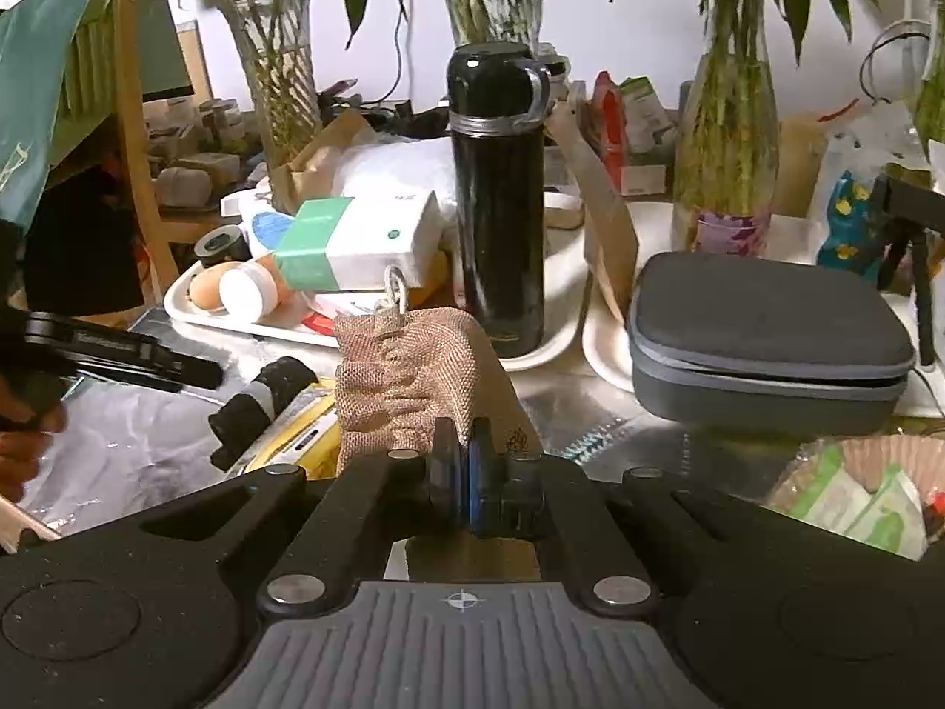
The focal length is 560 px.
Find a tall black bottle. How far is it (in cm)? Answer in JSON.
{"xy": [499, 92], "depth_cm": 33.2}
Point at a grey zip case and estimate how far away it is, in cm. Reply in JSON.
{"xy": [734, 343], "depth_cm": 32.0}
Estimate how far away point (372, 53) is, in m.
1.077
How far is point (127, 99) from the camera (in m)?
0.692
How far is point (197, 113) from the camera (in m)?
1.121
